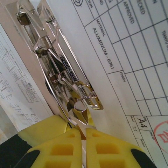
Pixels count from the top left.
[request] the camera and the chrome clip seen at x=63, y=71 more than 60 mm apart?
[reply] Yes.
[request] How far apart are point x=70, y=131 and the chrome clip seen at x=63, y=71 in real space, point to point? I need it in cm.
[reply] 3.8 cm.
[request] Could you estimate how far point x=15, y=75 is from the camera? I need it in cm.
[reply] 15.6 cm.
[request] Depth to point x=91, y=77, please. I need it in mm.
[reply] 78 mm.
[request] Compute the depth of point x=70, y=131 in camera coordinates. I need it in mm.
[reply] 83 mm.
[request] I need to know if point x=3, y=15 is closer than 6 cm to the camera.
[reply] No.
